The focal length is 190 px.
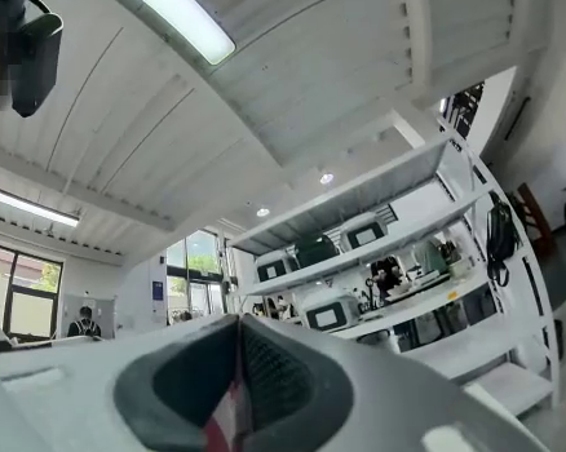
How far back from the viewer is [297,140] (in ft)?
7.425

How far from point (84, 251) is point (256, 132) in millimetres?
3971

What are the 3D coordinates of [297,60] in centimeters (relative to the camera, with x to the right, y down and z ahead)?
(19.8, -143.6, 141.5)

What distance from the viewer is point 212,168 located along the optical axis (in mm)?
2228

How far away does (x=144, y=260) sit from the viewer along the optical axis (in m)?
3.280

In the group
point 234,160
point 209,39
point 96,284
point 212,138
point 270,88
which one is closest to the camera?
point 209,39

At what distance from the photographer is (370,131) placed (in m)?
2.087

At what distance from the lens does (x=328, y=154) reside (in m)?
2.226

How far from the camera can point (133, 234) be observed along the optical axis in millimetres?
2892

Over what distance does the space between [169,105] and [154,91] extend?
19.1 centimetres

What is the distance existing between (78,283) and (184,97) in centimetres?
387.7

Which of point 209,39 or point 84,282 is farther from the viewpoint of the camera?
point 84,282

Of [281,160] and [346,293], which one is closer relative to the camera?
[346,293]

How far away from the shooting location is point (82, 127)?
43.45 inches

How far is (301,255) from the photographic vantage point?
1.535 m

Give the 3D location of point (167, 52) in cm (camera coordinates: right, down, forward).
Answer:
(-69.7, -116.3, 86.4)

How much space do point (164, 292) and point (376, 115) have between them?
5.416 meters
